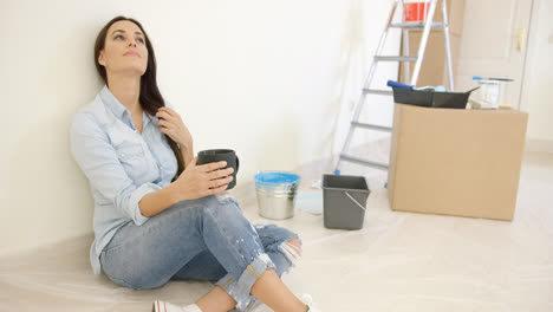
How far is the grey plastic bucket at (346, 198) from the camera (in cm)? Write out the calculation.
Edges: (346, 175), (346, 230)
Real span ~ 27.1 cm
Span in pixels = 230 - 175 = 55 px
Focal length ~ 400 px
Distance from the camera = focal length * real span / span in pixels = 400 * 27.1 / 55 = 197.1 cm
